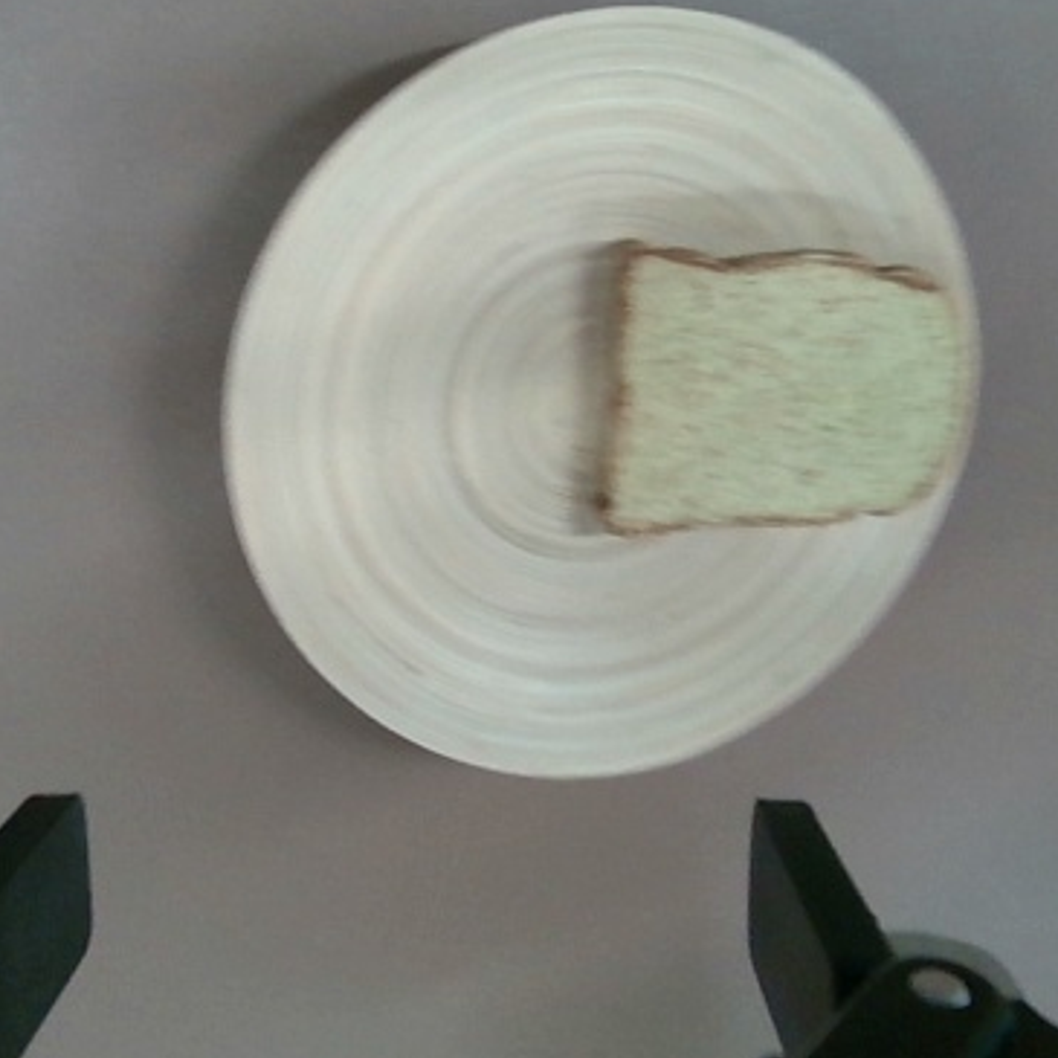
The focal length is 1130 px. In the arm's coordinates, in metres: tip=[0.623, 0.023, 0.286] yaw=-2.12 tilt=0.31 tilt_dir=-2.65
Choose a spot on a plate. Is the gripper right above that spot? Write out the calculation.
Plate: at (418, 349)
Spot straight below the gripper: (270, 455)
Gap right in the image ≈ 0.058 m
Gap up in the image ≈ 0.032 m
Image right, in the arm's axes = (cos(yaw), sin(yaw)) = (cos(-2.12), sin(-2.12)) = (-0.522, -0.853)
Image up, in the arm's axes = (-sin(yaw), cos(yaw)) = (0.853, -0.522)
Move = gap right × image right + gap up × image up = 0.058 × (-0.522, -0.853) + 0.032 × (0.853, -0.522) = (-0.003, -0.066) m
Goal = tip + move = (0.623, 0.023) + (-0.003, -0.066) = (0.620, -0.043) m
Distance to move = √((-0.003)² + (-0.066)²) = 0.066 m
Lined up (within 0.02 m)? 0.066 ≥ 0.02, so no
